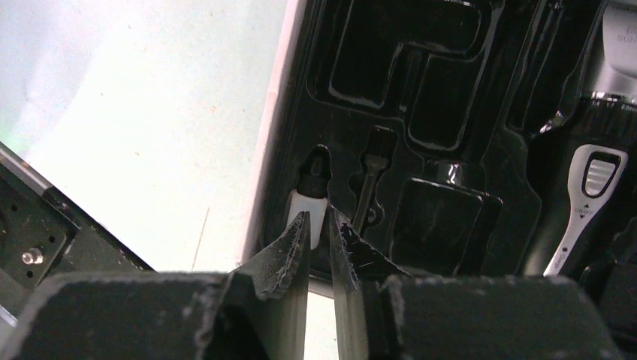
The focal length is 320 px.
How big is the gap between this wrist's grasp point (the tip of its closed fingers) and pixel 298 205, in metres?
0.037

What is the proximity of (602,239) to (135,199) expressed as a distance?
0.309 metres

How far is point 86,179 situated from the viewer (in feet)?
0.850

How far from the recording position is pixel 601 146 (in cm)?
16.1

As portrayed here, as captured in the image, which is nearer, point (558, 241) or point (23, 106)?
point (558, 241)

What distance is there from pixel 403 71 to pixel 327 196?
9.1cm

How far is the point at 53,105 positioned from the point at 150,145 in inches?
3.45

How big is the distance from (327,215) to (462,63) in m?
0.121

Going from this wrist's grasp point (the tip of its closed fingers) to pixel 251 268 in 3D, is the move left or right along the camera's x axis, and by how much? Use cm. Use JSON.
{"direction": "left", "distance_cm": 1.7}

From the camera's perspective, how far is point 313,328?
24.8cm

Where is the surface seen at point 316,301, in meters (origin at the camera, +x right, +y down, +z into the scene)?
(-0.003, 0.091, 0.245)

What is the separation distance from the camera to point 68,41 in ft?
0.799

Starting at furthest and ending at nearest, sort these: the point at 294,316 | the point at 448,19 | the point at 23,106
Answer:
the point at 23,106, the point at 448,19, the point at 294,316

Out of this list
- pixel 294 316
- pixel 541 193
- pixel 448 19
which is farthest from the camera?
pixel 448 19

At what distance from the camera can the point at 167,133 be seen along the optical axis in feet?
0.798

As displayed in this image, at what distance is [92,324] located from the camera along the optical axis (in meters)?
0.031

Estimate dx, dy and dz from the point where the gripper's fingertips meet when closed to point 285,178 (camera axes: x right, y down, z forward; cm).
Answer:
(-2.0, -1.9, 3.2)

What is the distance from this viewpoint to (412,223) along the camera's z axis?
183mm

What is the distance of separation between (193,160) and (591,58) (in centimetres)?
25.1

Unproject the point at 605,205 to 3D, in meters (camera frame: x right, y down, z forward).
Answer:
(0.146, 0.013, 0.164)

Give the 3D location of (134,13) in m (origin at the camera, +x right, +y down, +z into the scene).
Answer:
(-0.137, -0.123, 0.233)

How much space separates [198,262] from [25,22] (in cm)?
22.8

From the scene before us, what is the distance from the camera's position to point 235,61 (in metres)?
0.228

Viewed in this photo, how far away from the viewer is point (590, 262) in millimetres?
173

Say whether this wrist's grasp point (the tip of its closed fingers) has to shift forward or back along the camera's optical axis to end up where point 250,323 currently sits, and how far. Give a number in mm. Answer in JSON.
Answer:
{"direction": "back", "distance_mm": 108}

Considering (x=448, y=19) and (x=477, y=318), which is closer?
(x=477, y=318)

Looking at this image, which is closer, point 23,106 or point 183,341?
point 183,341
